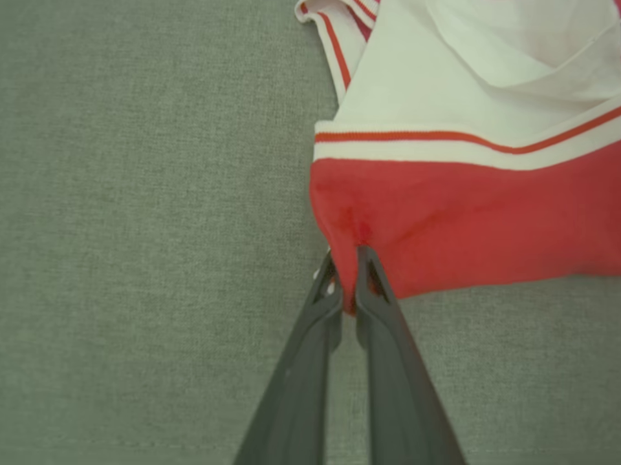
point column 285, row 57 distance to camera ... 15.3 cm
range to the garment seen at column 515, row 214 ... 11.7 cm
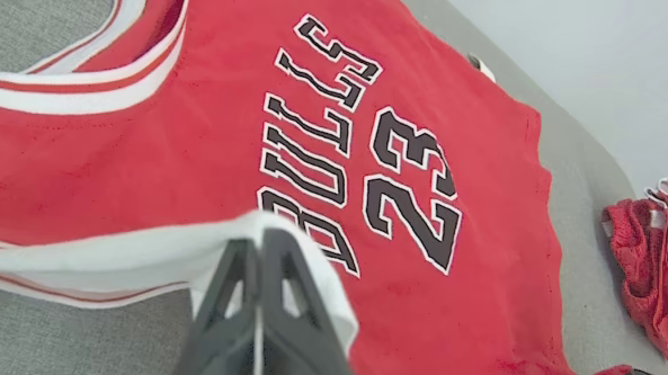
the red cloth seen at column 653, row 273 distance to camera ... 53.6 cm
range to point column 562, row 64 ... 80.1 cm
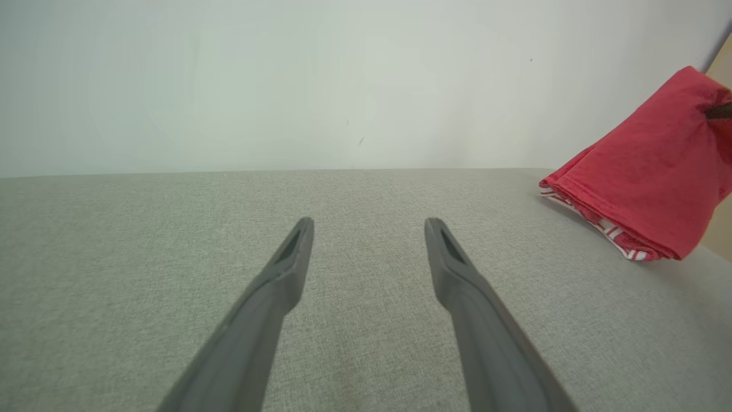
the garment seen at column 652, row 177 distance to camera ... 30.8 cm
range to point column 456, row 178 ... 42.5 cm
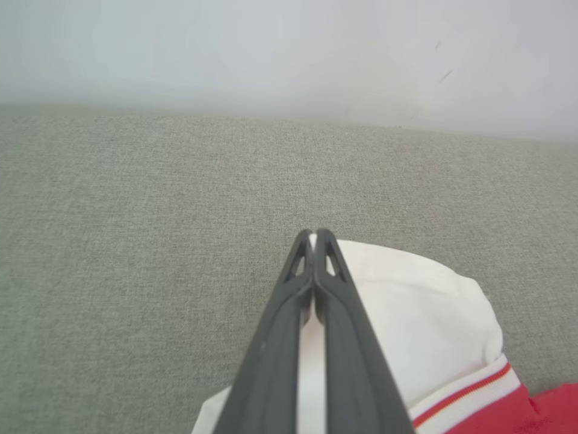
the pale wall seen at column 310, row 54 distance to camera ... 32.0 cm
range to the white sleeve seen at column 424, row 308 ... 14.1 cm
